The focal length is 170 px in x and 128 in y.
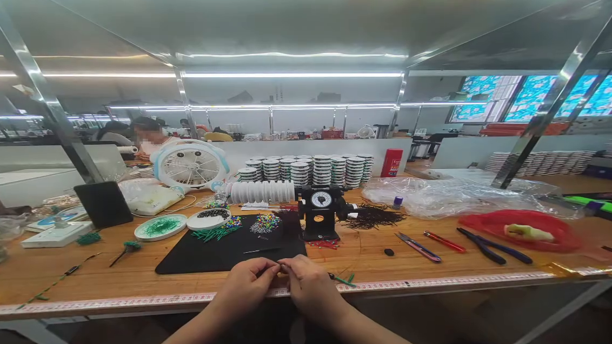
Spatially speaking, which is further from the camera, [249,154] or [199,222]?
[249,154]

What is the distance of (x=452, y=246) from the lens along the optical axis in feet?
1.399

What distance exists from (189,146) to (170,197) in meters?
0.254

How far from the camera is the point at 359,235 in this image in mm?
453

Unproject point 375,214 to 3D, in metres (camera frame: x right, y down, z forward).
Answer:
(0.218, 0.178, 0.563)

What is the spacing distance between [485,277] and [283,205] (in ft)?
1.559

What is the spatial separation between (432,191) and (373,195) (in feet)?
0.557

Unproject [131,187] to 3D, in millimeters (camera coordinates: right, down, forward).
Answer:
(-634, 77, 560)

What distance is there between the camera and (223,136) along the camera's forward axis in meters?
2.203

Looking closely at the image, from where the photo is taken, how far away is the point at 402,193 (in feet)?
2.061

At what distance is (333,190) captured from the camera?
41.6cm

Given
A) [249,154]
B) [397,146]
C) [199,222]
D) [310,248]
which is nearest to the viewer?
[310,248]

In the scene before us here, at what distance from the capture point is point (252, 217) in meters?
0.506

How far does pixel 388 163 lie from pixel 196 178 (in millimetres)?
898

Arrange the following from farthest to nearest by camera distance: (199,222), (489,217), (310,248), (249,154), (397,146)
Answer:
(397,146) → (249,154) → (489,217) → (199,222) → (310,248)

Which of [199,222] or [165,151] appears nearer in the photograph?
[199,222]

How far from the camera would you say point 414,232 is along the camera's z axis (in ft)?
1.559

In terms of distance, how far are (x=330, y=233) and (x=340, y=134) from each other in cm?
315.1

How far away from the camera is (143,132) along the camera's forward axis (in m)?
1.185

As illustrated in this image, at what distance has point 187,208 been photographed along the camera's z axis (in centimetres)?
55.2

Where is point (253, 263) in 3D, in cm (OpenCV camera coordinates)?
(-8.7, 19.8, 27.2)

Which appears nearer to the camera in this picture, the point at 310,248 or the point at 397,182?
the point at 310,248

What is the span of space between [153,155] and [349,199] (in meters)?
0.760
